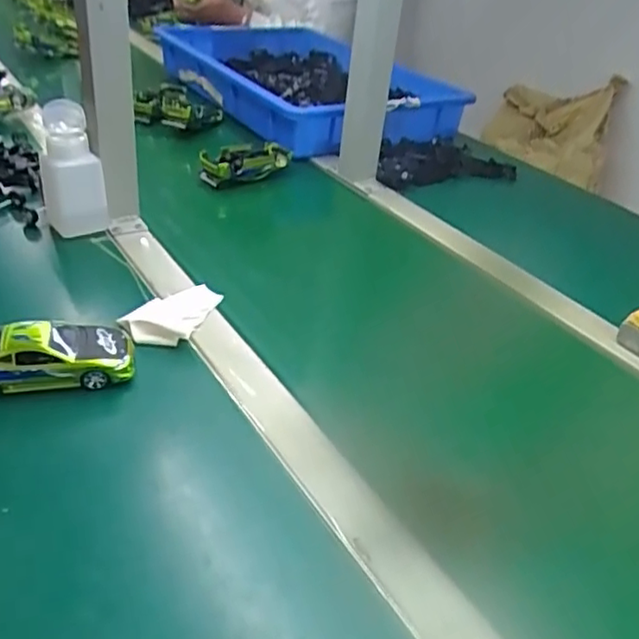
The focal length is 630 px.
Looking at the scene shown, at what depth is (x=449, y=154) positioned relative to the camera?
0.974 meters

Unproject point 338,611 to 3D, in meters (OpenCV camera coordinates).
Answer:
(0.011, 0.162, 0.347)

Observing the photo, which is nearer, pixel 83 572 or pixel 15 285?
pixel 83 572

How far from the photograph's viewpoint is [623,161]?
166.2cm

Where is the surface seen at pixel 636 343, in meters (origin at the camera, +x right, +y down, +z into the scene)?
(0.297, 0.022, 0.586)

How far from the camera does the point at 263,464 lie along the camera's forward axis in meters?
0.422

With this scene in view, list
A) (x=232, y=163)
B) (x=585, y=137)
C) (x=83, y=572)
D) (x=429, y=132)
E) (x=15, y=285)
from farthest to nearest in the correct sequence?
(x=585, y=137), (x=429, y=132), (x=232, y=163), (x=15, y=285), (x=83, y=572)

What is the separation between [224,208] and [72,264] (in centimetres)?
23.7

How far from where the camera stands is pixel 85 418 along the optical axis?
0.467 meters

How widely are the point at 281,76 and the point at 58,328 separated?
806 mm

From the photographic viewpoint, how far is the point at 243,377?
54.2 centimetres

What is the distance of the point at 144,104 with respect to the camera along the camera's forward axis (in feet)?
3.217

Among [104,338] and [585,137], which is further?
[585,137]

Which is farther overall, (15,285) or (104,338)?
(15,285)

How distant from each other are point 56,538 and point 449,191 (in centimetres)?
70.4

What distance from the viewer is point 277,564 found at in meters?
0.369

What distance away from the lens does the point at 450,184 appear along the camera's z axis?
906mm

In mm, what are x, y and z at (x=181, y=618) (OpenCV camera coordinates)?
(-75, 163, 341)

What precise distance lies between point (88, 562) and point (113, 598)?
0.096ft

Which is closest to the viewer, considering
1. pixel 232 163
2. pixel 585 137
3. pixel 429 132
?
pixel 232 163

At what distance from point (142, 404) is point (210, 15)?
1.165m

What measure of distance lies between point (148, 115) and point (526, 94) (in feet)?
3.709

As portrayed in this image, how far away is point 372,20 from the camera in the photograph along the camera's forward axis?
0.758 metres
